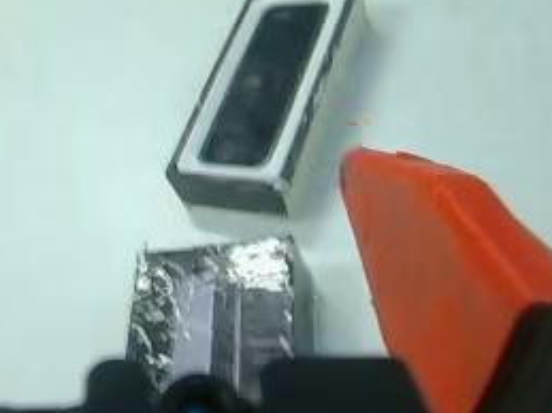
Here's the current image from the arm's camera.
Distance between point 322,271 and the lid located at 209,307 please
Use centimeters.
approx 4.5 cm

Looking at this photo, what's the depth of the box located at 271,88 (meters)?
It's roughly 0.246 m from the lens.

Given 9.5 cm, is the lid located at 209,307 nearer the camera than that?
No

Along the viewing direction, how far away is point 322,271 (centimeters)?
Around 22.1 cm.

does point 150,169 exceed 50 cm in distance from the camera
No

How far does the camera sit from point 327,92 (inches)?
The camera is 9.8 in from point 327,92.

